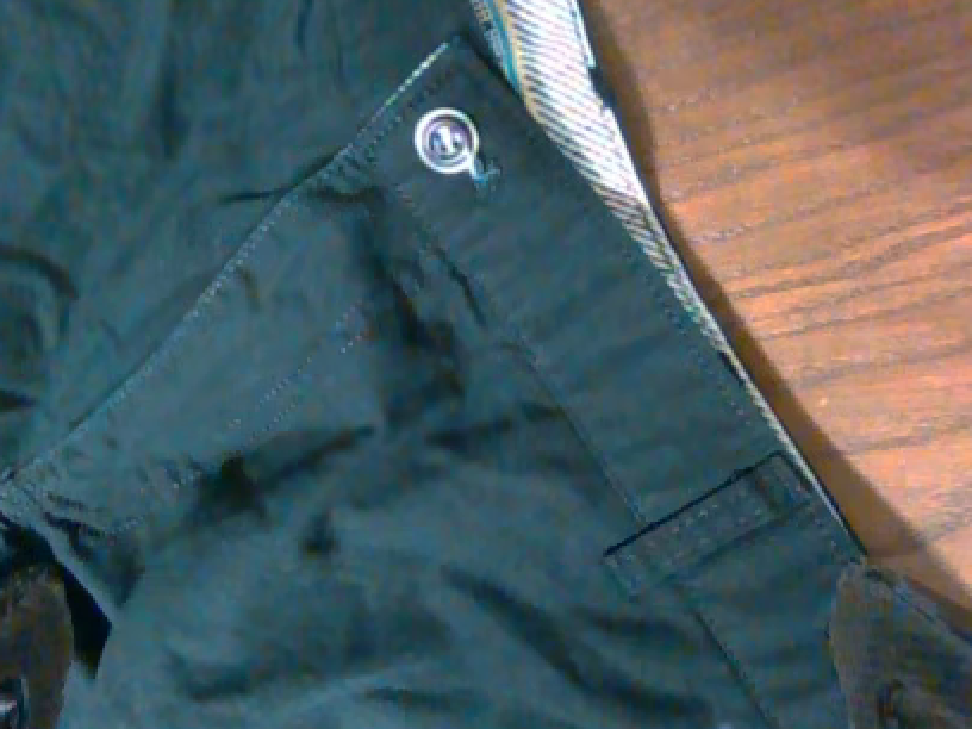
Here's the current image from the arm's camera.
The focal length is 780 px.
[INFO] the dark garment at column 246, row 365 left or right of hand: left
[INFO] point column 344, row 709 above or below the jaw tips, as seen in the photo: below
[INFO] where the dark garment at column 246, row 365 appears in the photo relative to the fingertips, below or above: above
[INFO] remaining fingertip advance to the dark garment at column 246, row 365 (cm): 14
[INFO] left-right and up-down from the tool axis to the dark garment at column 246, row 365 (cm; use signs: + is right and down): (-6, 3)
